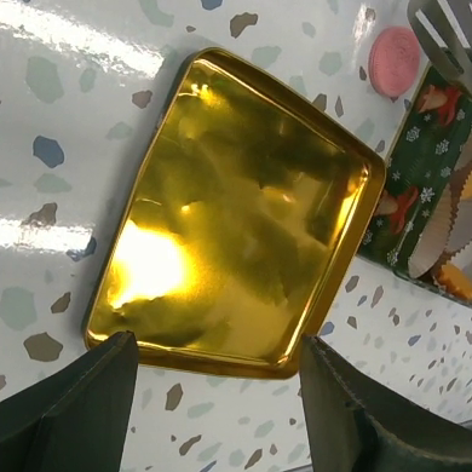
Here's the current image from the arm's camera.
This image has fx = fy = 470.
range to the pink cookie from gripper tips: 25.9 centimetres
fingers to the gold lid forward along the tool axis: 12.8 centimetres
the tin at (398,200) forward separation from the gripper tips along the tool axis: 17.6 centimetres
